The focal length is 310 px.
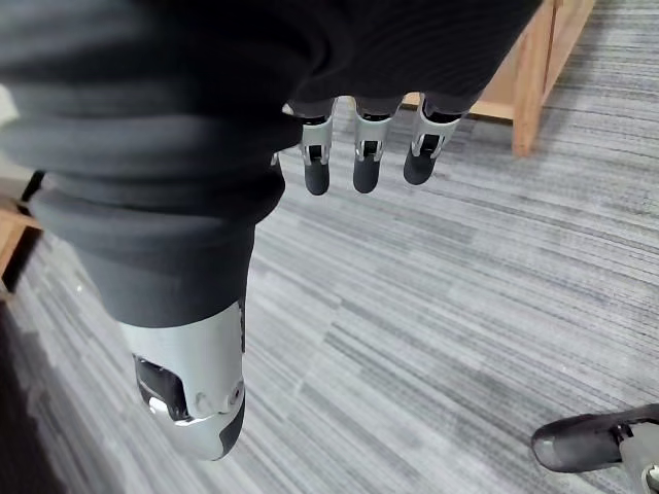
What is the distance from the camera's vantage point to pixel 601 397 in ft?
1.502

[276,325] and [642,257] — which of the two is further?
[276,325]

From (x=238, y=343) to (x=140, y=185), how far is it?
4.5cm

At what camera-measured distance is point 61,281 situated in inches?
52.37

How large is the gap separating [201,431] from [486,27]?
4.53 inches

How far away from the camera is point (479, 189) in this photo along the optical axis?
62.2 cm

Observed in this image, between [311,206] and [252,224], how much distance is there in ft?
2.506

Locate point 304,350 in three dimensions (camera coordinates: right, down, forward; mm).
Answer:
(-40, 210, 709)

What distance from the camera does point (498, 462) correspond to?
1.600 feet

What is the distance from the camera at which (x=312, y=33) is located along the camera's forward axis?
5.2 centimetres

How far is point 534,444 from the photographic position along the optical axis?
46.8cm

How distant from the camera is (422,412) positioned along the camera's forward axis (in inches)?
22.11

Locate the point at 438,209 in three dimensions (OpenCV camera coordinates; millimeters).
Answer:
(242, -102, 649)

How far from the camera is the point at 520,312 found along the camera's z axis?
537mm

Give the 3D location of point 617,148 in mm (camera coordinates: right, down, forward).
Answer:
(515, -191, 537)

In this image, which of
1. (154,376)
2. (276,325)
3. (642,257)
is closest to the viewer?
(154,376)

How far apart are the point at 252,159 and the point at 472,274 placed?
0.611 metres

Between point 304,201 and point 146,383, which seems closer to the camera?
point 146,383

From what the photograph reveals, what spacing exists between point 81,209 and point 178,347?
3.3 centimetres

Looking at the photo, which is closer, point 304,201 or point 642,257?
point 642,257

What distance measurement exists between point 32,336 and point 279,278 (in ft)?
4.168

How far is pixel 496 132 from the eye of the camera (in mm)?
636

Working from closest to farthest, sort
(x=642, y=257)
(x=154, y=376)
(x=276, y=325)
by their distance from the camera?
1. (x=154, y=376)
2. (x=642, y=257)
3. (x=276, y=325)
